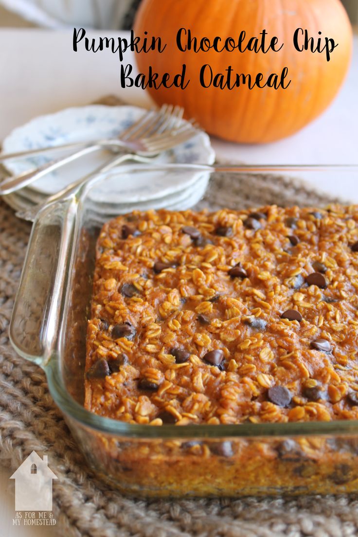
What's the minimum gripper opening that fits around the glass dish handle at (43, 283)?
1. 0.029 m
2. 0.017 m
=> 1. 0.029 m
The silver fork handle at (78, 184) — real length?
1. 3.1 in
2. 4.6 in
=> 2. 4.6 in
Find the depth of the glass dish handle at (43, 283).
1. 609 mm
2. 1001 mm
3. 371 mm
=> 1. 609 mm
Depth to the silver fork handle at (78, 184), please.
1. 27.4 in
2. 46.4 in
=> 1. 27.4 in
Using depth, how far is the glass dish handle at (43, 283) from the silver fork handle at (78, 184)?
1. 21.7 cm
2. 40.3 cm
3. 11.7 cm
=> 3. 11.7 cm
